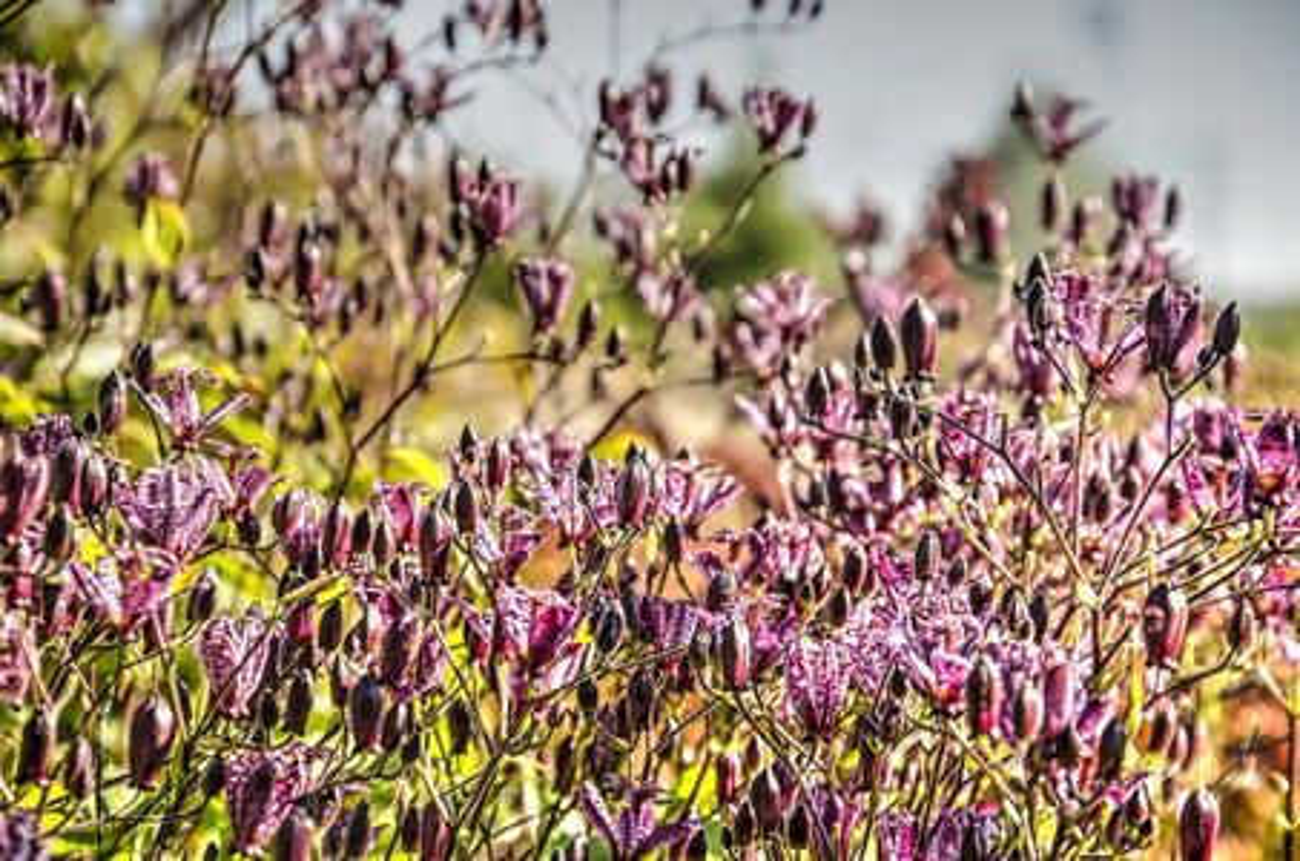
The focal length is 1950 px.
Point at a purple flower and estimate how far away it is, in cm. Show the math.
Pixel: (187, 406)
Endpoints: (136, 391), (251, 403)
Size in pixels = √((251 − 136)² + (403 − 391)²) = 116 px
Physical size ≈ 2.8 cm
Distance = focal length × physical size / size in pixels = 1950 × 2.8 / 116 = 47.1 cm
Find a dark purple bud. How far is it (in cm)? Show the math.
Pixel: (1057, 693)
Endpoints: (1051, 741), (1060, 647)
Size in pixels = √((1060 − 1051)² + (741 − 647)²) = 94 px
Physical size ≈ 1.9 cm
Distance = focal length × physical size / size in pixels = 1950 × 1.9 / 94 = 39.4 cm
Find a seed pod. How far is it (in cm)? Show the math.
Pixel: (150, 741)
Endpoints: (142, 787), (156, 698)
Size in pixels = √((156 − 142)² + (787 − 698)²) = 90 px
Physical size ≈ 1.9 cm
Distance = focal length × physical size / size in pixels = 1950 × 1.9 / 90 = 41.2 cm
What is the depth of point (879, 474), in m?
0.61
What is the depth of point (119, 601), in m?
0.42
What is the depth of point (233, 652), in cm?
45.0
